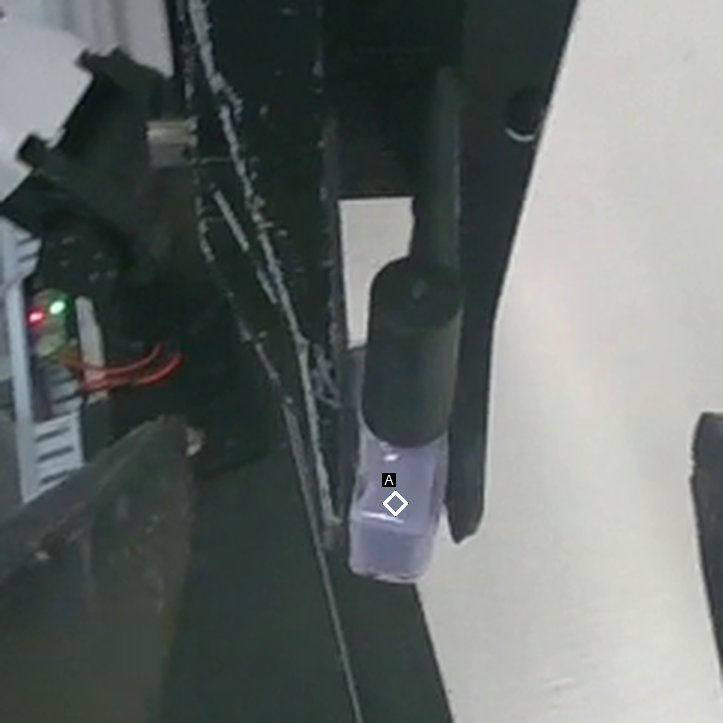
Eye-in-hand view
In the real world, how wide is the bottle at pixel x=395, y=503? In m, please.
about 0.015 m
